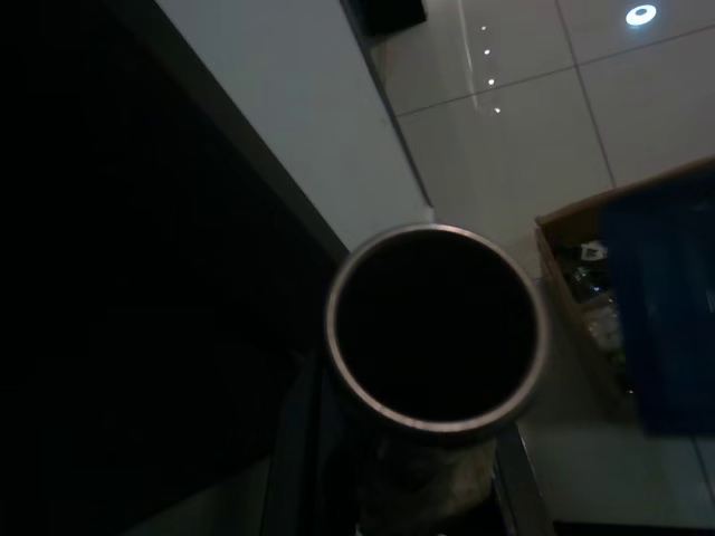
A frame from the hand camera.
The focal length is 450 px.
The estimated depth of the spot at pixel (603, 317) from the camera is 27in.
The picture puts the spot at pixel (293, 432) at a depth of 3in.
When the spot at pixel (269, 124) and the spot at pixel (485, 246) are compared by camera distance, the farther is the spot at pixel (269, 124).
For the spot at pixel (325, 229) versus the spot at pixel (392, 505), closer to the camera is the spot at pixel (392, 505).
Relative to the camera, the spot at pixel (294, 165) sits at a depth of 16in.
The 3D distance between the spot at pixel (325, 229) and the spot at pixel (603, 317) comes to 19in.
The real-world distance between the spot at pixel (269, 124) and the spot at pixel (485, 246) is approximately 13in.
